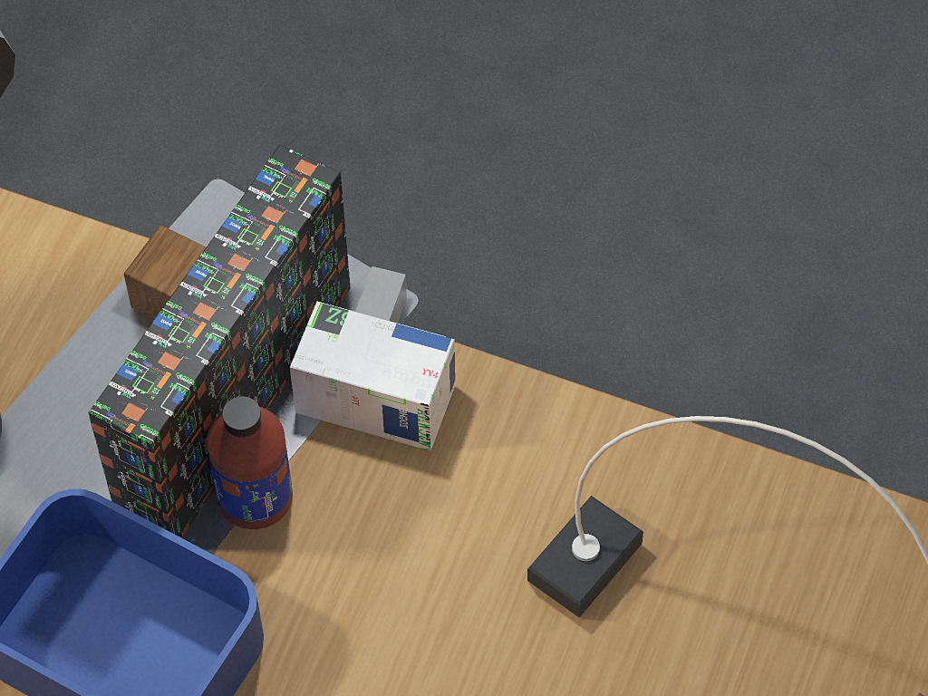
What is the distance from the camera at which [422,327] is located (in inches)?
130.19

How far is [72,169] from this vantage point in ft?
11.26

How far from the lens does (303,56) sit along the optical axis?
11.547ft

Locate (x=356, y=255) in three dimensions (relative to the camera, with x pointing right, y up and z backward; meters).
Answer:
(-0.135, 0.117, -3.362)

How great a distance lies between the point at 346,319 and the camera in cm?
224.3

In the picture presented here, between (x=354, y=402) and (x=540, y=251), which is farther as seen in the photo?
(x=540, y=251)

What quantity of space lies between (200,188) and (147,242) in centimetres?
111.3

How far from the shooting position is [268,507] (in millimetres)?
2205

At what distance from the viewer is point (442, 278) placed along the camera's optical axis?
3343 millimetres

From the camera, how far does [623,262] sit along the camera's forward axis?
3353 mm

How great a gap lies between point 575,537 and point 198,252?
0.41m

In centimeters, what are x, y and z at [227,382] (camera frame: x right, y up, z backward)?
(-19.2, -2.8, -216.4)

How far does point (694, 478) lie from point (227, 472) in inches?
15.71

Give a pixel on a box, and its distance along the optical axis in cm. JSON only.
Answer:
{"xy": [222, 338], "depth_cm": 211.4}

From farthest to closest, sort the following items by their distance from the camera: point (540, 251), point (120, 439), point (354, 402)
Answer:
point (540, 251) > point (354, 402) > point (120, 439)

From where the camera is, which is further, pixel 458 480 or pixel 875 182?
pixel 875 182

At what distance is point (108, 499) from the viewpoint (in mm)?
2164

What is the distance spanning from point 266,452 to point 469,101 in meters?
1.41
